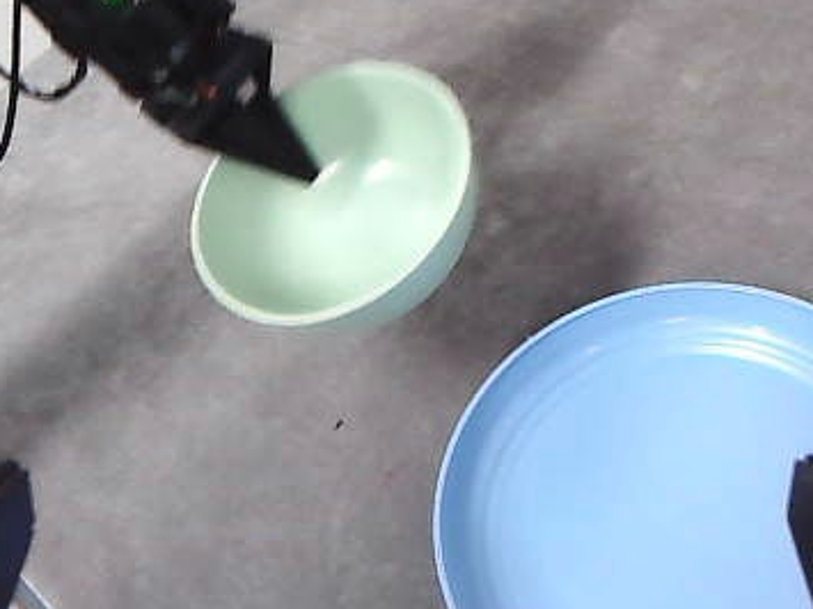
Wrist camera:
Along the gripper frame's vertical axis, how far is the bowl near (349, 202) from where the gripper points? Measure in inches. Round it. down by 4 in
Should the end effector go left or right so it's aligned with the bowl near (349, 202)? left
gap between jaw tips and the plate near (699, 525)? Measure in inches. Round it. 13 in
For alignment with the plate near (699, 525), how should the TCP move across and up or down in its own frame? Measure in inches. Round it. right by 4 in and down by 7 in
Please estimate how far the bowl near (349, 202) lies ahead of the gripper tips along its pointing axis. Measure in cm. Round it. 37 cm
